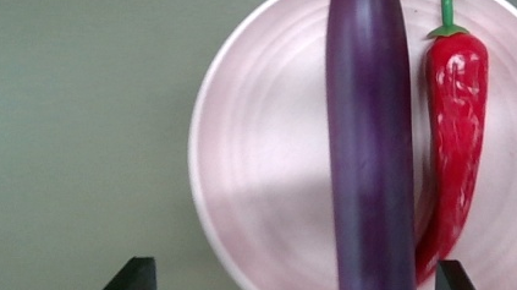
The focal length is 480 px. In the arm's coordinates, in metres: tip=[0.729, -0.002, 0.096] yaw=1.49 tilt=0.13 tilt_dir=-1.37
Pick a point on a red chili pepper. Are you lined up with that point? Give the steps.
Red chili pepper: at (458, 65)
Going straight down, the gripper lands at: (331, 180)
Error right in the image: about 0.064 m
Error up in the image: about 0.064 m
Image right, in the arm's axes = (cos(yaw), sin(yaw)) = (cos(1.49), sin(1.49)) = (0.081, 0.997)
Image up, in the arm's axes = (-sin(yaw), cos(yaw)) = (-0.997, 0.081)
Move = error right * image right + error up * image up = 0.064 * (0.081, 0.997) + 0.064 * (-0.997, 0.081) = (-0.059, 0.069) m
Goal = tip + move = (0.729, -0.002) + (-0.059, 0.069) = (0.670, 0.067) m
Length of the move = sqrt((-0.059)^2 + 0.069^2) = 0.091 m
Lined up (within 0.02 m)? 0.091 >= 0.02, so no
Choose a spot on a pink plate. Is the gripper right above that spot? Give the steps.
Pink plate: at (257, 145)
Going straight down, the gripper lands at: (331, 180)
Error right in the image: about -0.041 m
Error up in the image: about 0.020 m
Image right, in the arm's axes = (cos(yaw), sin(yaw)) = (cos(1.49), sin(1.49)) = (0.081, 0.997)
Image up, in the arm's axes = (-sin(yaw), cos(yaw)) = (-0.997, 0.081)
Move = error right * image right + error up * image up = -0.041 * (0.081, 0.997) + 0.020 * (-0.997, 0.081) = (-0.023, -0.039) m
Goal = tip + move = (0.729, -0.002) + (-0.023, -0.039) = (0.706, -0.041) m
Length of the move = sqrt((-0.023)^2 + (-0.039)^2) = 0.045 m
Lined up (within 0.02 m)? 0.045 >= 0.02, so no
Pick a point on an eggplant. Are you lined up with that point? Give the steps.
Eggplant: at (368, 71)
Going straight down, the gripper lands at: (331, 180)
Error right in the image: about 0.024 m
Error up in the image: about 0.065 m
Image right, in the arm's axes = (cos(yaw), sin(yaw)) = (cos(1.49), sin(1.49)) = (0.081, 0.997)
Image up, in the arm's axes = (-sin(yaw), cos(yaw)) = (-0.997, 0.081)
Move = error right * image right + error up * image up = 0.024 * (0.081, 0.997) + 0.065 * (-0.997, 0.081) = (-0.063, 0.029) m
Goal = tip + move = (0.729, -0.002) + (-0.063, 0.029) = (0.666, 0.027) m
Length of the move = sqrt((-0.063)^2 + 0.029^2) = 0.069 m
Lined up (within 0.02 m)? 0.069 >= 0.02, so no
